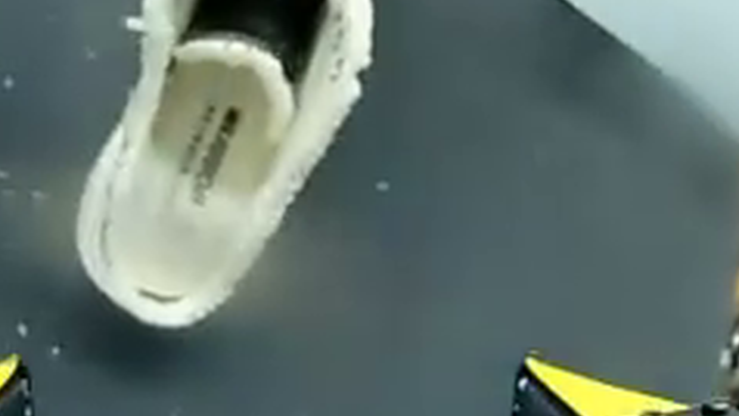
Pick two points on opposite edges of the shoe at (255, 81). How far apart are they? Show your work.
Real size ≈ 8.4 cm
Edge pixels: (140, 47), (348, 109)
Apparent size = √((348 - 140)² + (109 - 47)²) = 217 px
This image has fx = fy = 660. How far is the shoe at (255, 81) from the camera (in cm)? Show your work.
Depth = focal length · real size / apparent size = 660 · 8.4 / 217 = 25.5 cm
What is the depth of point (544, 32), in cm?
43.2
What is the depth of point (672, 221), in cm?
46.0
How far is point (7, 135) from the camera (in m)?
0.292
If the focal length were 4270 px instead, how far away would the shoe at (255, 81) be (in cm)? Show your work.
Depth = focal length · real size / apparent size = 4270 · 8.4 / 217 = 165.3 cm
